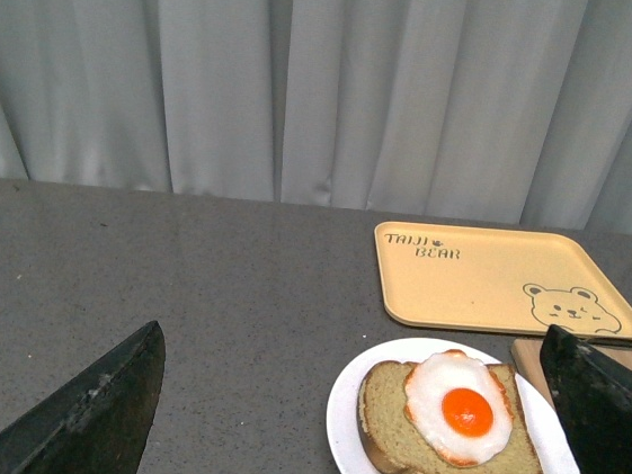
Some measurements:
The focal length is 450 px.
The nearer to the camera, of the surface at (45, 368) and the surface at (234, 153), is the surface at (45, 368).
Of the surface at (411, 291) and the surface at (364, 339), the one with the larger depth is the surface at (411, 291).
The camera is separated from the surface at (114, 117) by 0.700 metres.
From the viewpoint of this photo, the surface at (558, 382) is 0.092 metres away.
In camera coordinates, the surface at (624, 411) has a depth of 0.075 metres.
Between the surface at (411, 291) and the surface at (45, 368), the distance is 0.417 metres.
